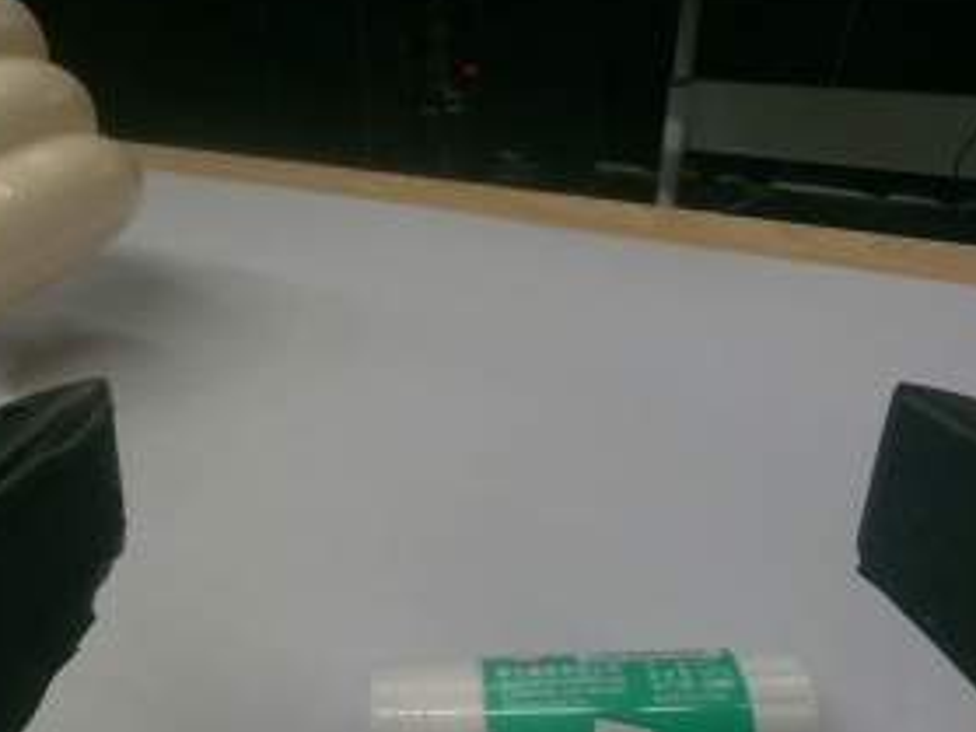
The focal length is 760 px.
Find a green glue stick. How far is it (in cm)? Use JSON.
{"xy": [631, 712], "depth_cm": 16.2}
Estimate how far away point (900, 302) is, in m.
0.340
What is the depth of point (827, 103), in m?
1.517
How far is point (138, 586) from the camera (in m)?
0.229
